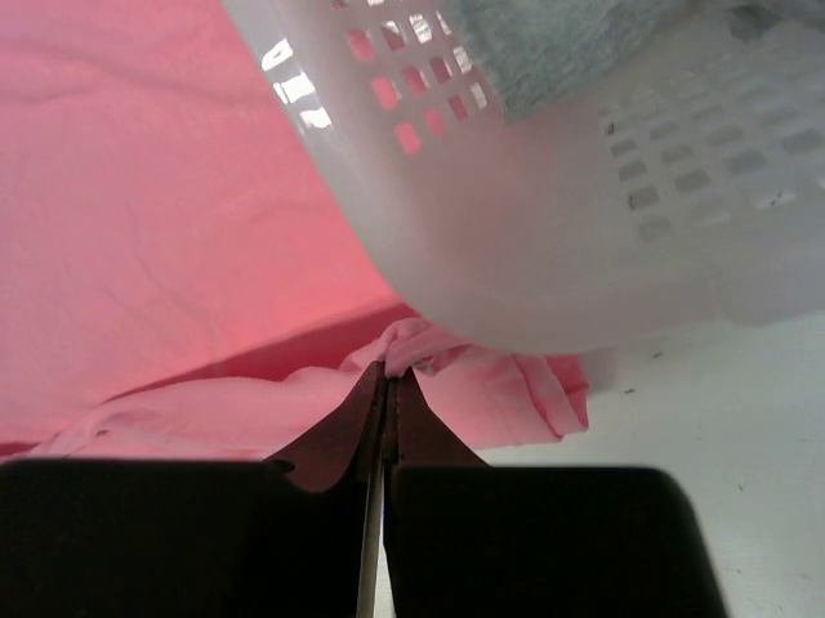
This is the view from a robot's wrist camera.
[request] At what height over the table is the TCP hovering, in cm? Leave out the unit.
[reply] 8.3
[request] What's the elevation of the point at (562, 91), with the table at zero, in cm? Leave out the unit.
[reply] 1.9
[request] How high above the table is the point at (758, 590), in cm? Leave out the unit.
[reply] 0.0
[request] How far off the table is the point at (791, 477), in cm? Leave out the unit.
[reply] 0.0
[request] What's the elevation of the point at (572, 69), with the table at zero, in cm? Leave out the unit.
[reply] 2.0
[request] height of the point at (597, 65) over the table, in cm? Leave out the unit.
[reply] 1.7
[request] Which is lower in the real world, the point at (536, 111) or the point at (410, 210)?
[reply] point at (536, 111)
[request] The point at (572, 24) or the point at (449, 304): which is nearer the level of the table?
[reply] point at (572, 24)
